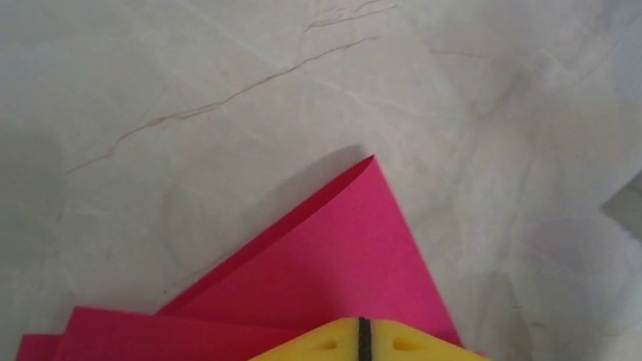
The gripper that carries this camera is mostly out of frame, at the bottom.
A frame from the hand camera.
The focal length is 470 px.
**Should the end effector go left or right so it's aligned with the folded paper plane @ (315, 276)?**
left

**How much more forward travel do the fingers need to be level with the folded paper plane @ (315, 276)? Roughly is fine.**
~1 cm

